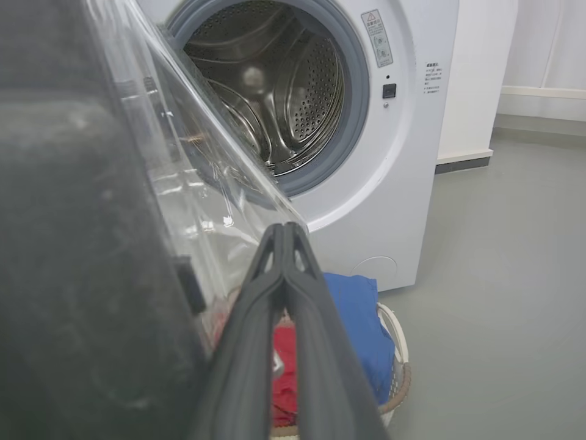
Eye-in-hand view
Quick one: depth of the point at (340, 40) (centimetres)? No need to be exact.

Around 44 centimetres

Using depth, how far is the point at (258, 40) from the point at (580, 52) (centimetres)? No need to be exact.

Around 171 centimetres

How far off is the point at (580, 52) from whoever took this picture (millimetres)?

Around 1369 millimetres

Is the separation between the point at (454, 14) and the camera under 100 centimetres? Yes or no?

Yes

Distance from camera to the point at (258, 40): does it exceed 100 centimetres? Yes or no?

No

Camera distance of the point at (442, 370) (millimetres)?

Around 577 millimetres

